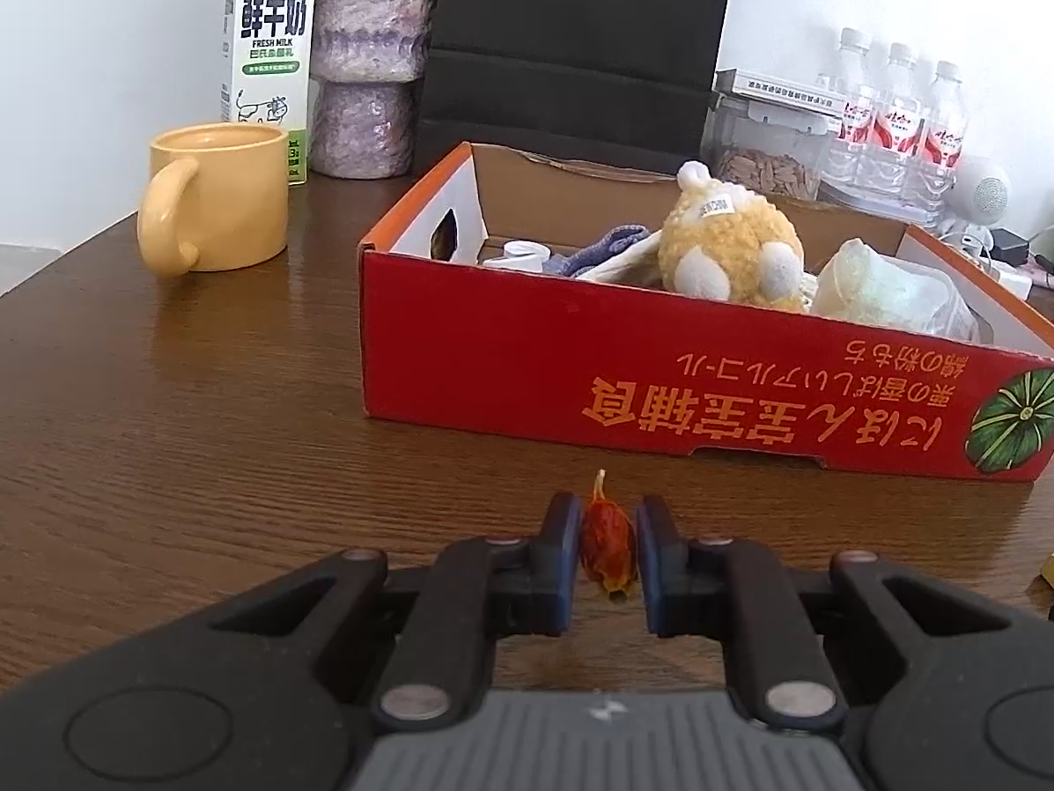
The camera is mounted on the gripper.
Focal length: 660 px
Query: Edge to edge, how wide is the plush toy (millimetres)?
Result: 50mm
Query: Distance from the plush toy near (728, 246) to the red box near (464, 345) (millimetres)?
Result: 99mm
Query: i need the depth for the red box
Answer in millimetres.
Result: 231mm
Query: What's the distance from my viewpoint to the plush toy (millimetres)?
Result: 224mm
